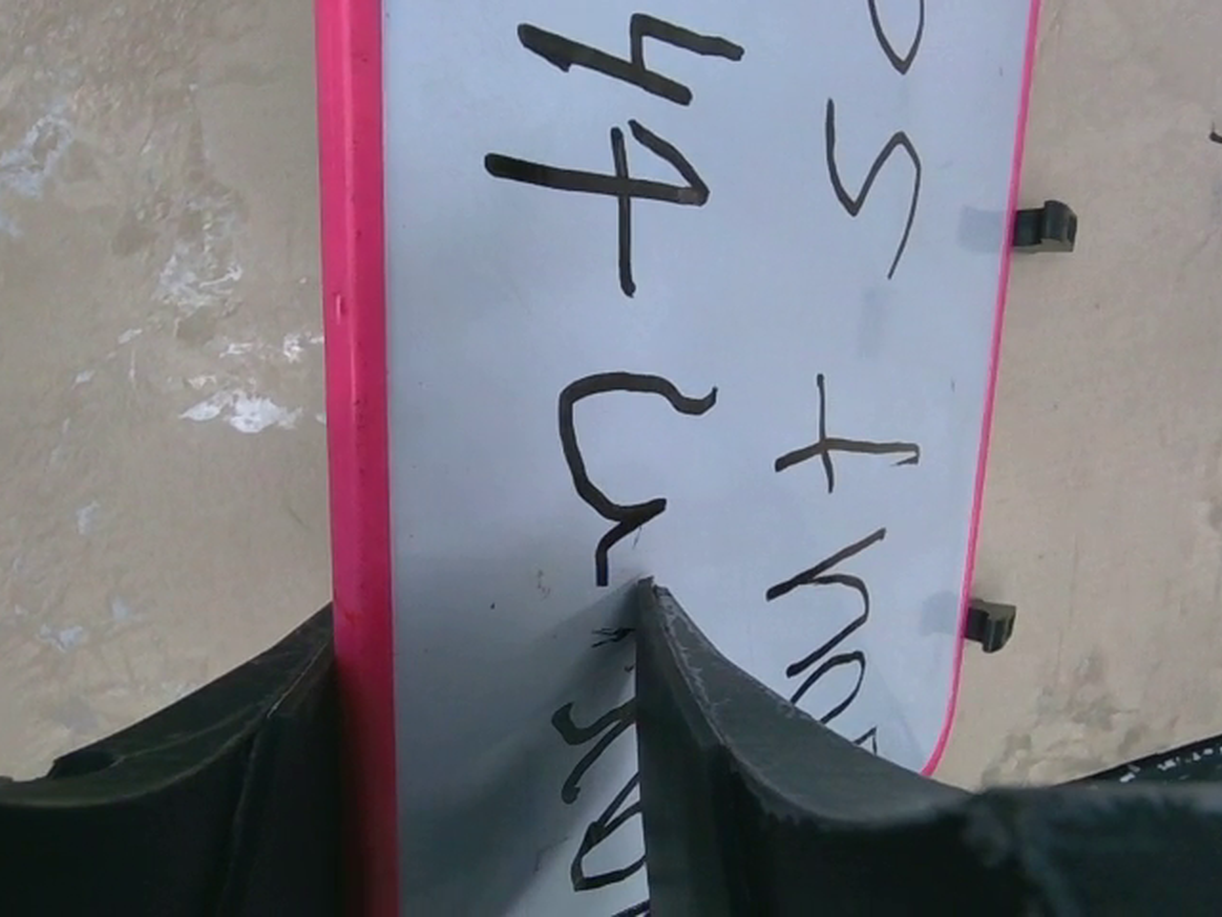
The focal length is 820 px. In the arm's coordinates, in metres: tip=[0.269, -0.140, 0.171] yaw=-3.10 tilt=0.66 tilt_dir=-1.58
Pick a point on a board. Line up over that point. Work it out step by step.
Board: pixel (667, 195)
Spot straight below the gripper: (509, 600)
Error right in the image ≈ 0.027 m
Error up in the image ≈ 0.071 m
Image right, in the arm's axes = (cos(yaw), sin(yaw)) = (cos(-3.10), sin(-3.10)) = (-0.999, -0.042)
Image up, in the arm's axes = (-sin(yaw), cos(yaw)) = (0.042, -0.999)
Move = error right × image right + error up × image up = 0.027 × (-0.999, -0.042) + 0.071 × (0.042, -0.999) = (-0.024, -0.072) m
New position = tip + move = (0.269, -0.140) + (-0.024, -0.072) = (0.245, -0.212) m
Distance to move = √((-0.024)² + (-0.072)²) = 0.076 m
Lined up to begin with (within 0.02 m)? 0.076 ≥ 0.02, so no
